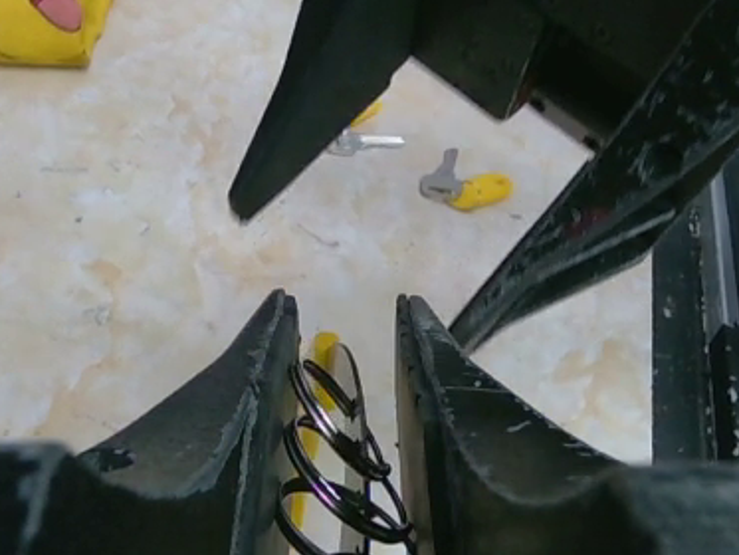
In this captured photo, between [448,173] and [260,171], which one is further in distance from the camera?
[448,173]

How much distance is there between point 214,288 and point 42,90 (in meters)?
0.179

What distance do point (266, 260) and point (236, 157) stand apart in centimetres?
8.0

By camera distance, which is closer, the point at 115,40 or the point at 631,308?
the point at 631,308

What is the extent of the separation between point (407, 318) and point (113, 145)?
13.58 inches

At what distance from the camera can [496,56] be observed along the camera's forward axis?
212mm

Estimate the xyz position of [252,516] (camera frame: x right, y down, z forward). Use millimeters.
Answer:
(-14, 28, 92)

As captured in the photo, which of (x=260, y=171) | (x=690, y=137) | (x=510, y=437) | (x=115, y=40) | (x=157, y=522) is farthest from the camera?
(x=115, y=40)

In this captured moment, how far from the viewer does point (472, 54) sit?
0.218 m

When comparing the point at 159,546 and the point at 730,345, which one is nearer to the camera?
the point at 159,546

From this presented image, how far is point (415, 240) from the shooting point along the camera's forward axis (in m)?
0.436

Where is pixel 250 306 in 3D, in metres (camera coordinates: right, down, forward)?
(-0.058, 0.014, 0.381)

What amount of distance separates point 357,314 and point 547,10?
0.227 m

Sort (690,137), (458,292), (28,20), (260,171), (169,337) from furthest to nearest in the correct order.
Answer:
(28,20) > (458,292) > (169,337) > (260,171) > (690,137)

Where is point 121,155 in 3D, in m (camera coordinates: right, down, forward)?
(-0.140, -0.069, 0.427)

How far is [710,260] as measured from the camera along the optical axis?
494mm

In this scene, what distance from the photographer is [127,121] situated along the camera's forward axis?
448 mm

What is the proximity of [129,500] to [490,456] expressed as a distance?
0.136 ft

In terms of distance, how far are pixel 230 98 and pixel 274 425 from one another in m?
0.403

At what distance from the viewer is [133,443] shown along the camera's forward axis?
3.19 inches

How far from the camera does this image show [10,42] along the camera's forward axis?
17.51 inches

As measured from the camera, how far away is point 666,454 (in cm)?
39.8

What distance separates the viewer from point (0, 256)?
14.40 inches
